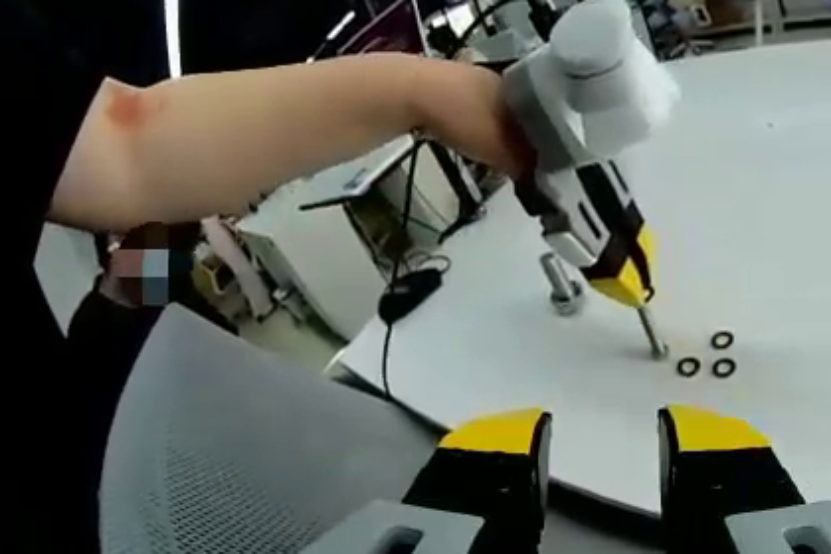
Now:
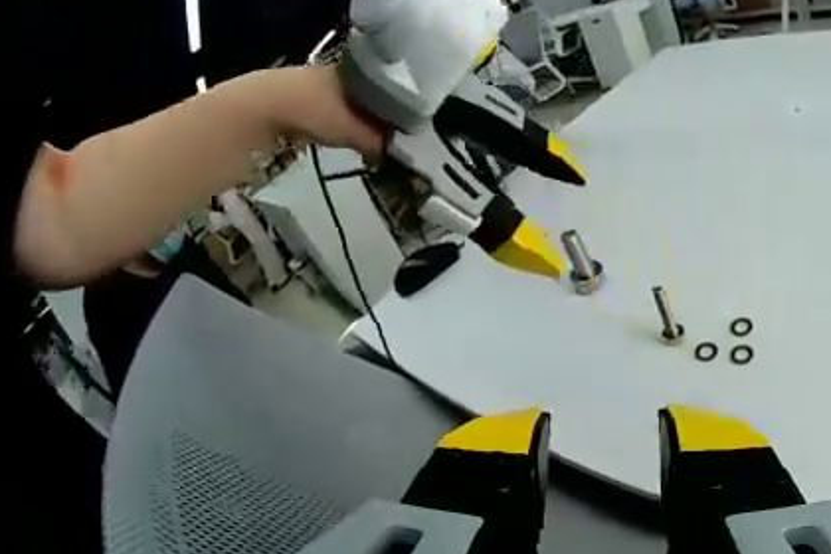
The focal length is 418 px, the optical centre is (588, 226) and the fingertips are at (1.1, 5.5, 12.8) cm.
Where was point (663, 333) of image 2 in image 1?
[649, 350]
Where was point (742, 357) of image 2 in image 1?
[724, 371]
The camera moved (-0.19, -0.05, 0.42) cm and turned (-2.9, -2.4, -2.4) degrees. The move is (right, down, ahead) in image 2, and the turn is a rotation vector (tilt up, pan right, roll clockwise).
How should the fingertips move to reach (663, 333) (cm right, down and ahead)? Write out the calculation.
Match in image 1: (649, 350)
Lens distortion: small
Without the rotation = (649, 350) rotated by (2.9, 2.4, 2.4) degrees = (661, 331)
Disparity in x = 661 - 663 = -2 px, too small to triangulate
Estimated depth ~ 33.7 cm
Right of the camera ~ 6.2 cm
Down from the camera ~ 8.9 cm
From the fingertips = (right, down, depth) - fingertips = (6.2, 8.9, 33.7) - (1.1, 5.5, 12.8) = (5.1, 3.4, 20.9) cm
If I closed now, would that point be between the fingertips? no
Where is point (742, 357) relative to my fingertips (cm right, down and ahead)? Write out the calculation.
Match in image 1: (724, 371)
Lens distortion: too large to triangulate
Estimated depth ~ 29.7 cm
Right of the camera ~ 11.9 cm
Down from the camera ~ 10.2 cm
From the fingertips = (right, down, depth) - fingertips = (11.9, 10.2, 29.7) - (1.1, 5.5, 12.8) = (10.8, 4.7, 16.9) cm
If I closed now, would that point be between the fingertips? no
